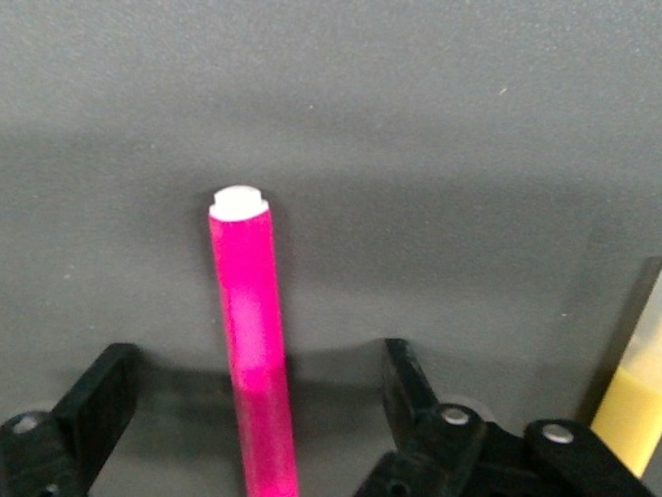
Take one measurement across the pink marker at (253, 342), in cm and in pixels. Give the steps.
Actual size ≈ 1.5 cm
Endpoints: (227, 345), (283, 339)
Apparent size = √((283 − 227)² + (345 − 339)²) = 56 px
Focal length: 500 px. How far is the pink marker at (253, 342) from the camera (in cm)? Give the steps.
Distance = focal length × actual size ÷ apparent size = 500 × 1.5 ÷ 56 = 13.4 cm
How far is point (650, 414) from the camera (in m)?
0.14
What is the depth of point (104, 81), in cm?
13.0
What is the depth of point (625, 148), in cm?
13.4
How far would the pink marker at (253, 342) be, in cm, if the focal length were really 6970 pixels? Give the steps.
Distance = focal length × actual size ÷ apparent size = 6970 × 1.5 ÷ 56 = 186.7 cm
